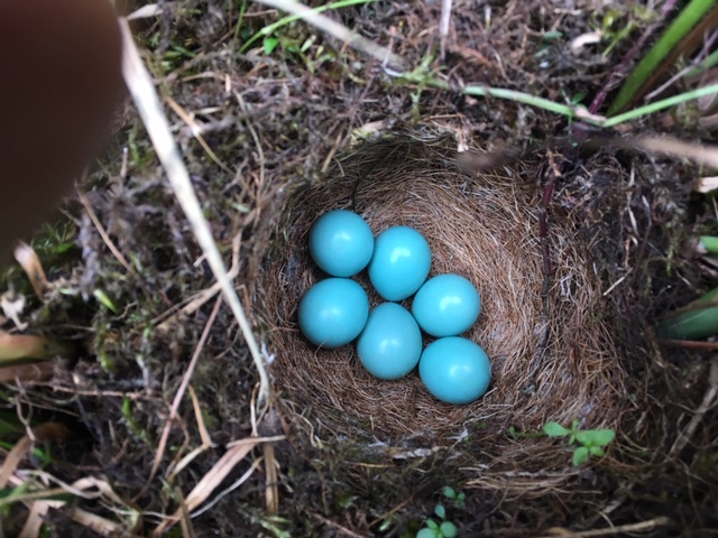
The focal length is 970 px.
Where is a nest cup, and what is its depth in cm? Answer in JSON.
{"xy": [508, 285], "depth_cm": 23.9}
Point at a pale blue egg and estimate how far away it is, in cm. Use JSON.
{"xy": [389, 342], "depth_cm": 22.5}
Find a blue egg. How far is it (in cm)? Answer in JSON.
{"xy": [399, 262], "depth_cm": 22.9}
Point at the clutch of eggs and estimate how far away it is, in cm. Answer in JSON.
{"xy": [392, 319], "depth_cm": 22.9}
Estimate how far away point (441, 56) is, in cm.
20.2
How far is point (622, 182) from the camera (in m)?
0.207
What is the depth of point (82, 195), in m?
0.193
